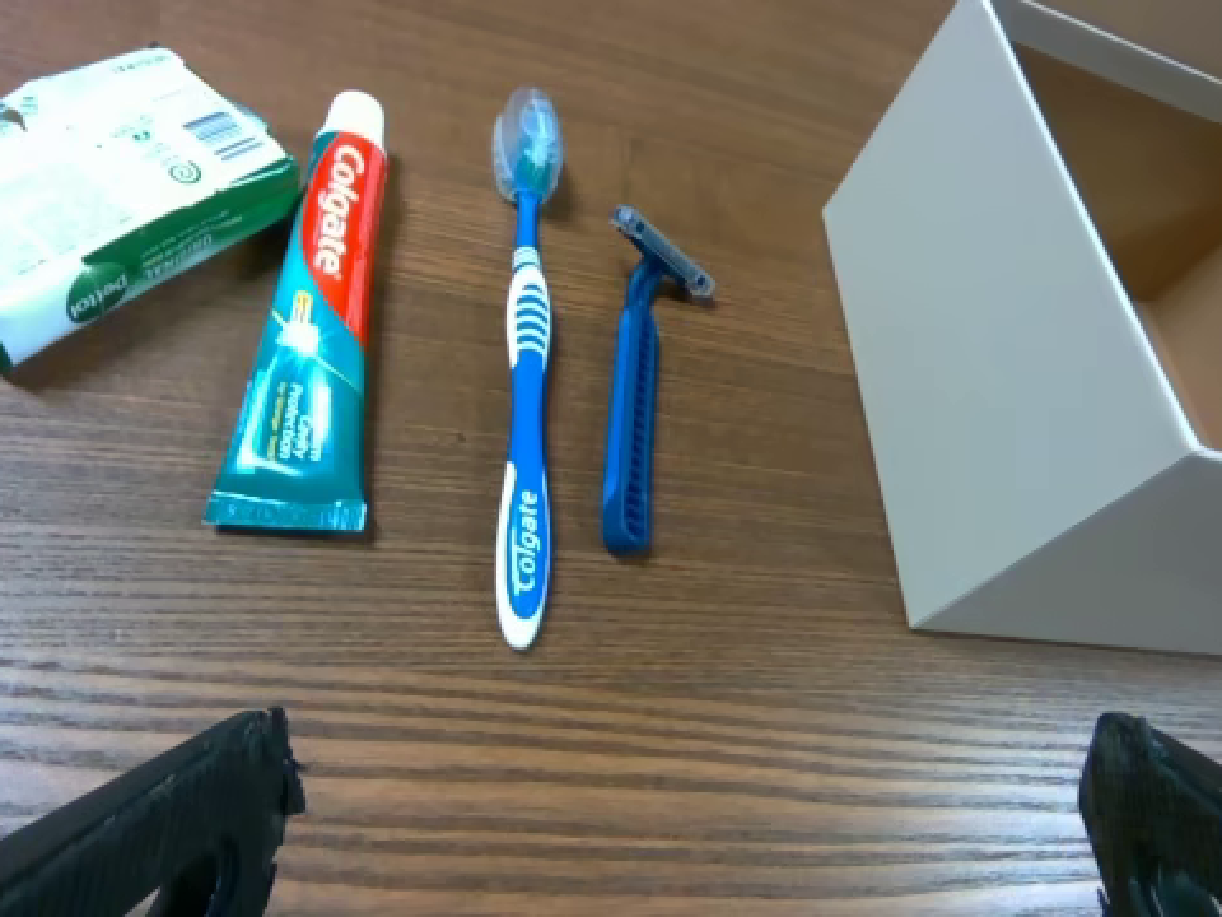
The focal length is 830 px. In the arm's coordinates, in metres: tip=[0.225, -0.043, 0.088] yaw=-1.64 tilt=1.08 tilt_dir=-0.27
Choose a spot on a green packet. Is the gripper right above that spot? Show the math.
Green packet: pixel (64, 192)
Where the gripper would land: (516, 870)
Gap right in the image ≈ -0.126 m
Gap up in the image ≈ 0.132 m
Image right, in the arm's axes = (cos(yaw), sin(yaw)) = (cos(-1.64), sin(-1.64)) = (-0.069, -0.998)
Image up, in the arm's axes = (-sin(yaw), cos(yaw)) = (0.998, -0.069)
Move = gap right × image right + gap up × image up = -0.126 × (-0.069, -0.998) + 0.132 × (0.998, -0.069) = (0.140, 0.117) m
Target = tip + move = (0.225, -0.043) + (0.140, 0.117) = (0.365, 0.074) m
Distance to move = √(0.140² + 0.117²) = 0.182 m
Lined up (within 0.02 m)? 0.182 ≥ 0.02, so no
